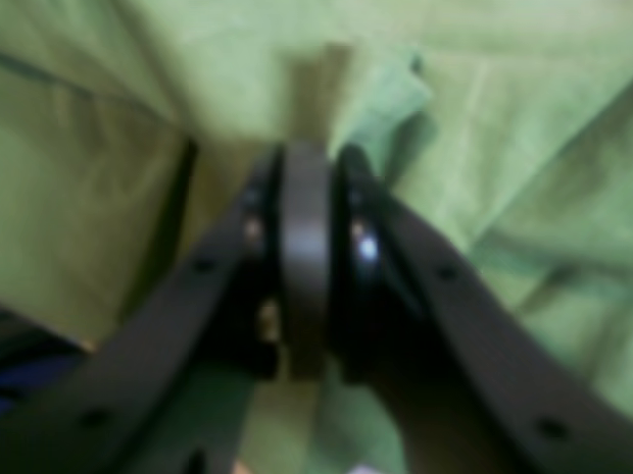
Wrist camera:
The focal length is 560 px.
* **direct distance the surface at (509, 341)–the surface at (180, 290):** 4.5 centimeters
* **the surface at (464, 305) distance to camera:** 7.5 centimeters
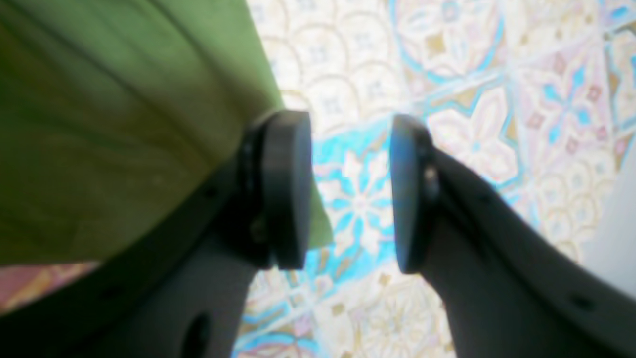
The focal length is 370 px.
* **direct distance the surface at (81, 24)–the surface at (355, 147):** 14.3 centimeters
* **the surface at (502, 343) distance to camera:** 6.6 centimeters
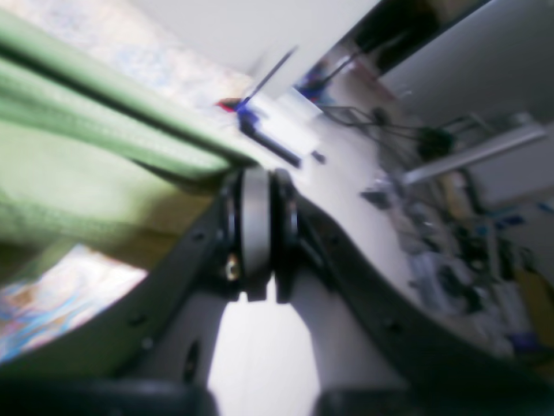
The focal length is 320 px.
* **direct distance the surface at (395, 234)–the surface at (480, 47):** 52.0 centimeters
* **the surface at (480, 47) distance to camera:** 79.1 centimeters
